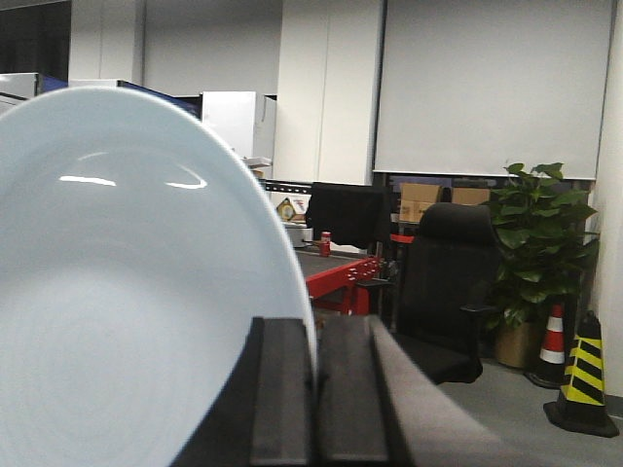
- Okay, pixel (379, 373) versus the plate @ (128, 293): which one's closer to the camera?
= pixel (379, 373)
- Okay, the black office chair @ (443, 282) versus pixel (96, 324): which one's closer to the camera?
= pixel (96, 324)
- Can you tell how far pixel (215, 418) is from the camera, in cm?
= 8.0
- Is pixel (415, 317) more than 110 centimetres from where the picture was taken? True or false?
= True.
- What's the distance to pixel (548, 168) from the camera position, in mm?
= 2815
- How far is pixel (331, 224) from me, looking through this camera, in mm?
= 2609
